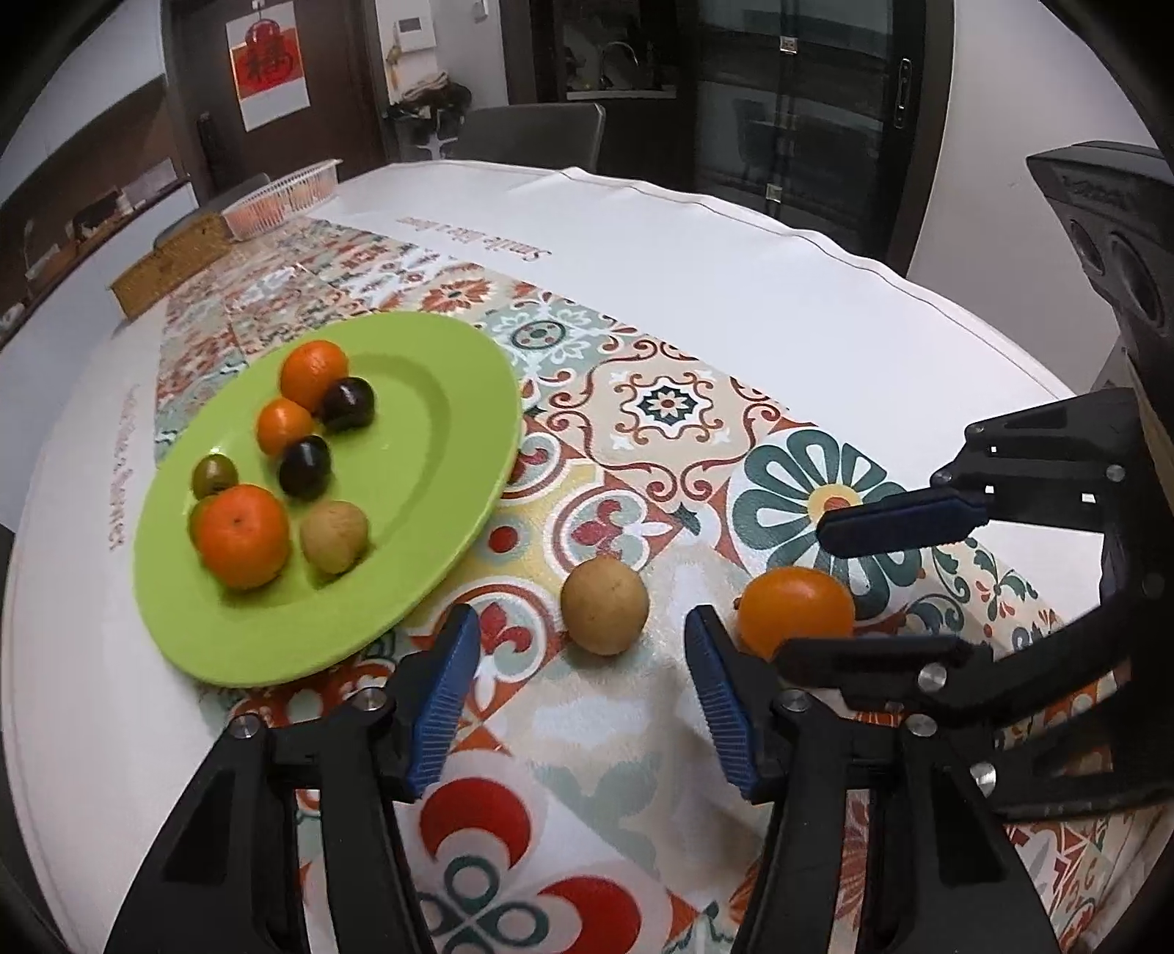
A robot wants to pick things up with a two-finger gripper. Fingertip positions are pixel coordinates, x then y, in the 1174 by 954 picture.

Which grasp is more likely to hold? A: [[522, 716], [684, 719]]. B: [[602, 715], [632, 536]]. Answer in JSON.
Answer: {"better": "B", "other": "misses"}

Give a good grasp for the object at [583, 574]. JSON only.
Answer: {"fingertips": [[529, 616], [678, 616]]}

